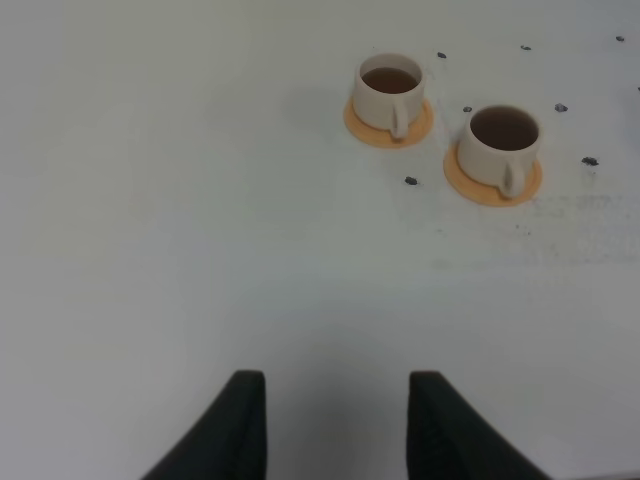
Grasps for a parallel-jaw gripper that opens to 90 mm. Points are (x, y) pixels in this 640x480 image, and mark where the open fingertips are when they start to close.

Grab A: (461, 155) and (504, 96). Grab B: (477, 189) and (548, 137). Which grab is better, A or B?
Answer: B

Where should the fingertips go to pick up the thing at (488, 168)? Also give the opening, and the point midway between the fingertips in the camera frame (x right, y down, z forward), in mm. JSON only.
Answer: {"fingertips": [[446, 141], [548, 166]], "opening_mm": 81, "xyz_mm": [142, -66, 490]}

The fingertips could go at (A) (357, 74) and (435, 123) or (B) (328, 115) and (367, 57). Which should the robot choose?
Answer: A

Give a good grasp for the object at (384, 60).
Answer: [[340, 90], [435, 97]]

